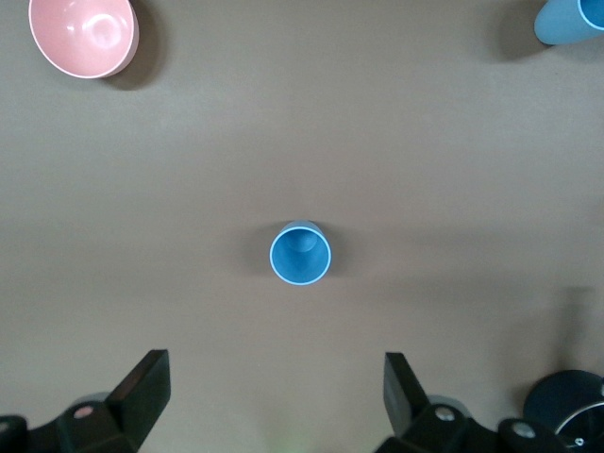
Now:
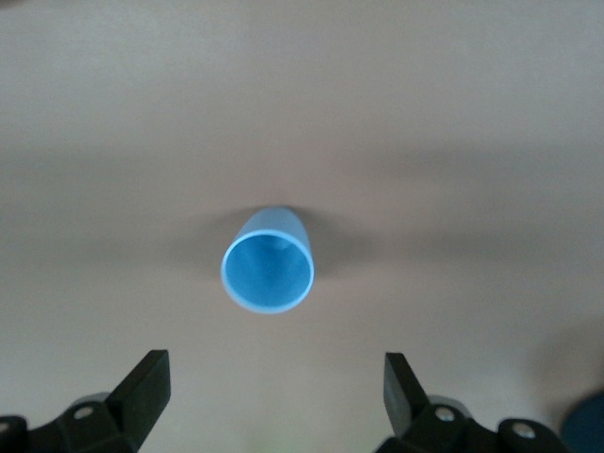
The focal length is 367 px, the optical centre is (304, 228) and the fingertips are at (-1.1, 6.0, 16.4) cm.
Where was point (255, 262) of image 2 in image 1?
[287, 258]
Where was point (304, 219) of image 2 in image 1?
[322, 230]
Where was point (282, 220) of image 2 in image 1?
[309, 225]
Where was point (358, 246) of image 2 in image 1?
[360, 252]
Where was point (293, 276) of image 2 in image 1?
[314, 265]
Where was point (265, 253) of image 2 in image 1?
[294, 255]
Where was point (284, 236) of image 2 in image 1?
[313, 231]
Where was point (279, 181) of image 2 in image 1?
[306, 203]
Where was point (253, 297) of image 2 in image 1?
[287, 276]
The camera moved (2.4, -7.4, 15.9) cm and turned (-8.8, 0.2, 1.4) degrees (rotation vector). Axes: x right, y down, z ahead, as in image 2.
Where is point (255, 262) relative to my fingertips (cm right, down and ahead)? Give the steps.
In image 1: (287, 258)
Lens distortion: small
Without the rotation = (287, 258) rotated by (8.8, -0.2, -1.4) degrees = (286, 202)
Parallax in y = 202 - 262 = -60 px
Pixels from centre = 202 - 228 = -26 px
Depth = (focal length · move down - pixels from centre · move ahead) / parallax = (367 · (-7.4) - (-26) · 15.9) / (-60) = (-2715.8 - (-413.4)) / (-60) = -2302.4 / (-60) = 38.4 cm
Right of the camera = (x - centre x) · depth / focal length = (255 - 304) · 38.4 / 367 = -5.1 cm
Down from the camera = (y - centre y) · depth / focal length = (262 - 228) · 38.4 / 367 = 3.6 cm
Offset = (right, down, depth) - fingertips = (-5.1, 3.6, 38.4) - (-1.1, 6.0, 16.4) = (-4.0, -2.4, 22.0) cm
Would closing now pinch that exact spot? no
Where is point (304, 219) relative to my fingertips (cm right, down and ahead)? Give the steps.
In image 1: (322, 230)
Lens distortion: small
Without the rotation = (322, 230) rotated by (8.8, -0.2, -1.4) degrees = (320, 173)
Parallax in y = 173 - 219 = -46 px
Pixels from centre = 173 - 228 = -55 px
Depth = (focal length · move down - pixels from centre · move ahead) / parallax = (367 · (-7.4) - (-55) · 15.9) / (-46) = (-2715.8 - (-874.5)) / (-46) = -1841.3 / (-46) = 40.0 cm
Right of the camera = (x - centre x) · depth / focal length = (304 - 304) · 40.0 / 367 = 0.0 cm
Down from the camera = (y - centre y) · depth / focal length = (219 - 228) · 40.0 / 367 = -1.0 cm
Offset = (right, down, depth) - fingertips = (0.0, -1.0, 40.0) - (-1.1, 6.0, 16.4) = (1.1, -7.0, 23.6) cm
Would closing now pinch that exact spot? no
